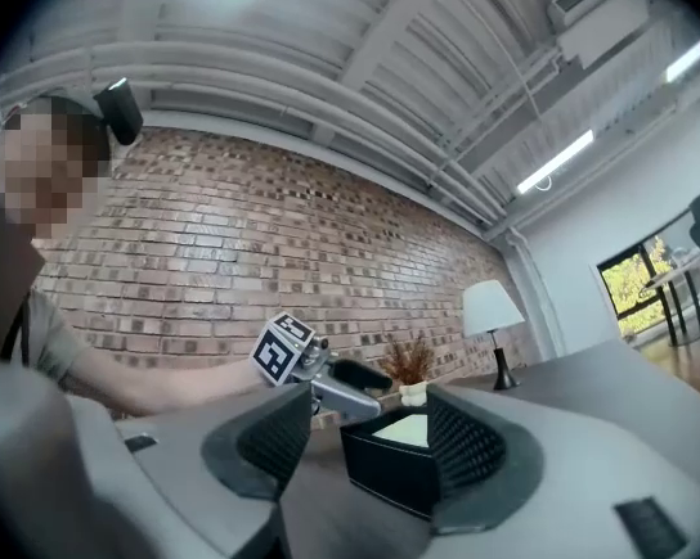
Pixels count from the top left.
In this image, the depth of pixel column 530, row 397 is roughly 12.2 in.
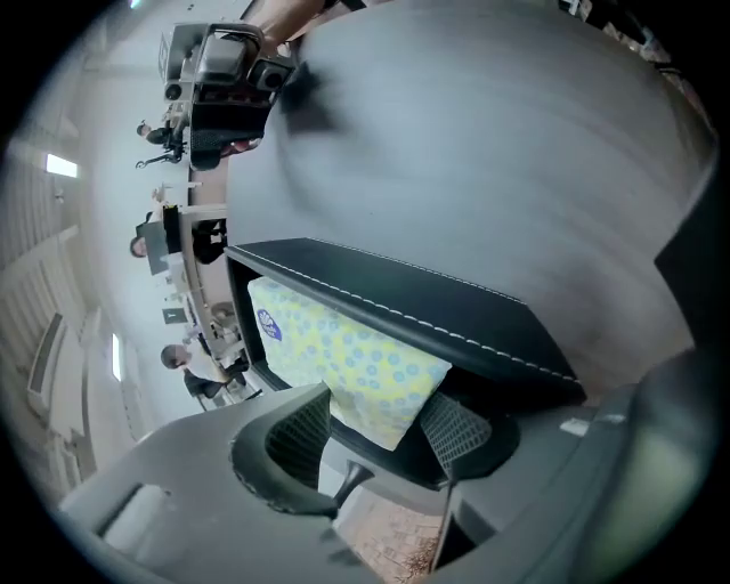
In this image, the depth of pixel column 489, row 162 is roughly 3.4 in.
